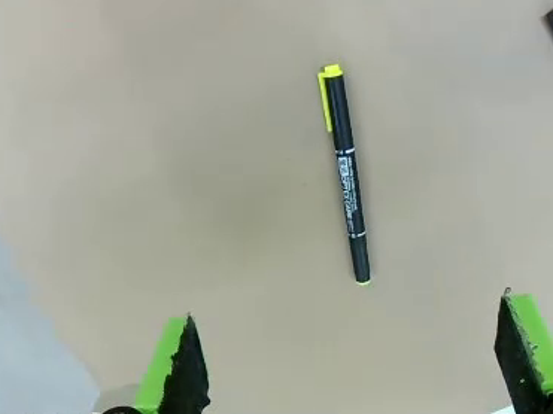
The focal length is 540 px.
<question>For this image, determine the depth of the thin black pen near (346, 173). Use centimeters.</question>
<answer>30 centimeters</answer>
<question>Answer this for the image: pixel (90, 17) closer to the camera than pixel (167, 224)?</question>
<answer>yep</answer>
<question>Estimate the distance between the camera and pixel (261, 280). Use centimeters.</question>
<answer>34 centimeters</answer>
<question>I'd like the distance from the camera to pixel (81, 390). Use centimeters.</question>
<answer>130 centimeters</answer>
<question>Along the viewing direction, how far away is pixel (325, 368)? Use centimeters.</question>
<answer>36 centimeters</answer>
<question>Checking: how far is pixel (32, 21) from my camera right now? Use centimeters.</question>
<answer>29 centimeters</answer>
<question>Give the depth of pixel (36, 15) relative to the camera. Use centimeters.</question>
<answer>29 centimeters</answer>
